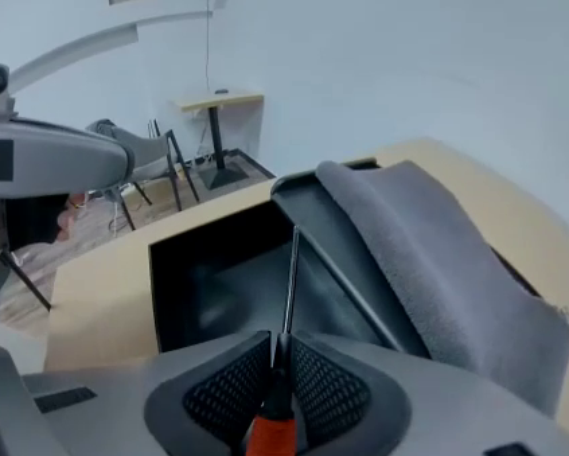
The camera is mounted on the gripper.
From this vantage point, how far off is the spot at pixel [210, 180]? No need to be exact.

1.79 m

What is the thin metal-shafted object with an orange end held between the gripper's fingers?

It looks like a screwdriver.

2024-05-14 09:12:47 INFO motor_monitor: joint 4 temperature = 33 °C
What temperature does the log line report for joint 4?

33 °C

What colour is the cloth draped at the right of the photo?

The cloth is grey.

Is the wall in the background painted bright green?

No, the wall is a pale white or light blue-grey, not green.

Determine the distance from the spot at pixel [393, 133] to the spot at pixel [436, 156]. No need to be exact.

0.29 m

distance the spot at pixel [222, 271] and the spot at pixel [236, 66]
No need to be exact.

1.86 m

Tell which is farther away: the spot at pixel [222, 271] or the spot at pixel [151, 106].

the spot at pixel [151, 106]

